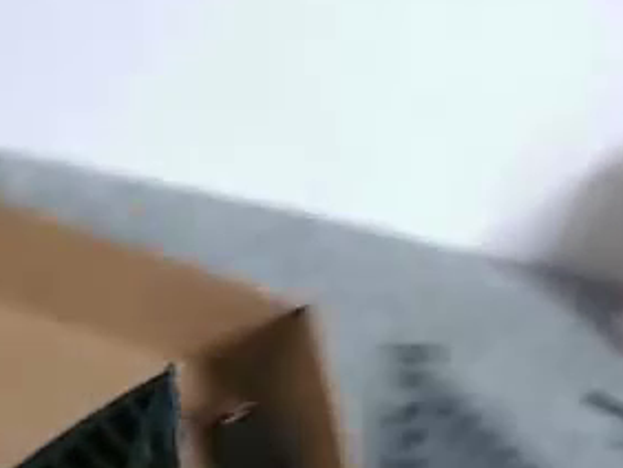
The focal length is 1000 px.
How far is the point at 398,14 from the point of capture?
57.5 centimetres

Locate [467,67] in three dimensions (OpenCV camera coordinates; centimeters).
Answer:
(9.3, -10.0, 61.1)

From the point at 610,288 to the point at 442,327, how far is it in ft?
0.718

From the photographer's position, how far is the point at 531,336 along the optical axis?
645 millimetres

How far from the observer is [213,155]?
589 mm

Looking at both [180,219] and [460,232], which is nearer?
[180,219]

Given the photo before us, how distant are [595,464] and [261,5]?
308mm

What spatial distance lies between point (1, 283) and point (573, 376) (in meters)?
0.371

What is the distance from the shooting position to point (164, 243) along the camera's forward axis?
532mm

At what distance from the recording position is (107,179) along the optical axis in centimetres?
56.2

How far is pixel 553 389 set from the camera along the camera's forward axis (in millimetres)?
600

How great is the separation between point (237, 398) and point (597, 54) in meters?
0.345

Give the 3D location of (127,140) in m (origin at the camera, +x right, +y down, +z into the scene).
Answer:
(-0.105, -0.054, 0.564)

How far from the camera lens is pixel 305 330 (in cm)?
42.2

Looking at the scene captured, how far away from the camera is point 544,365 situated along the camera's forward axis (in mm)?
622

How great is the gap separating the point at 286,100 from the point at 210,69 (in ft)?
0.170

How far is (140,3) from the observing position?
1.710ft

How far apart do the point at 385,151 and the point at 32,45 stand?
0.228 m

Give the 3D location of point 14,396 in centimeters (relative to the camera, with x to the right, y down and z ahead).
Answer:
(-11.2, 6.1, 36.9)
